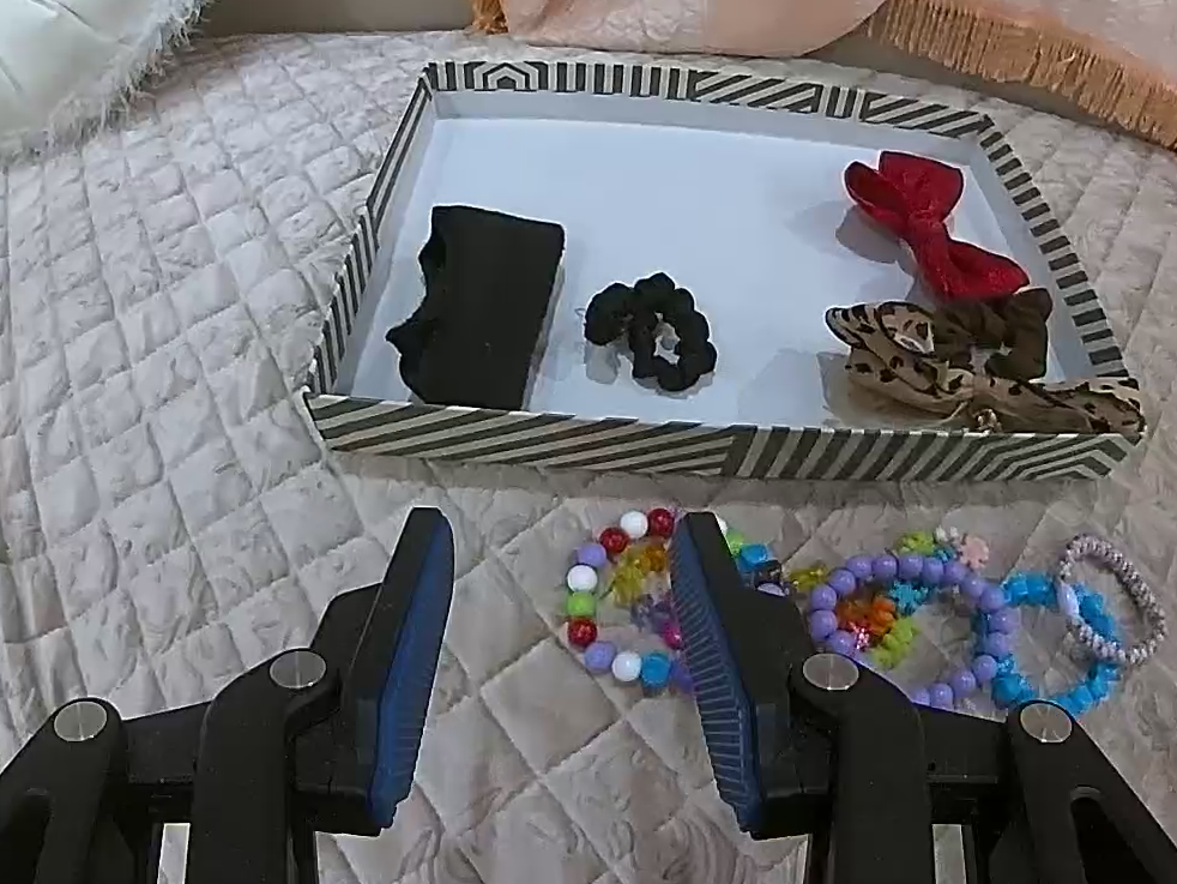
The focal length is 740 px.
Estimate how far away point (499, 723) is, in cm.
20.4
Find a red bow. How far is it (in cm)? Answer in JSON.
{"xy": [922, 223], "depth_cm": 31.2}
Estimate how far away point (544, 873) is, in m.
0.173
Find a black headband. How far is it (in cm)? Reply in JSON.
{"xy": [484, 301], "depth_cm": 26.2}
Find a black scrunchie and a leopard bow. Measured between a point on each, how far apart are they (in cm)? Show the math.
Black scrunchie: at (649, 331), depth ~ 28.5 cm
Leopard bow: at (952, 379), depth ~ 26.2 cm
Gap across the image ~ 12.1 cm
Depth gap = 28.5 - 26.2 = 2.3 cm
Straight-line distance = sqrt(gap across the image**2 + depth gap**2) = sqrt(12.1**2 + 2.3**2) = 12.3 cm
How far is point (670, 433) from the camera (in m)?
0.234
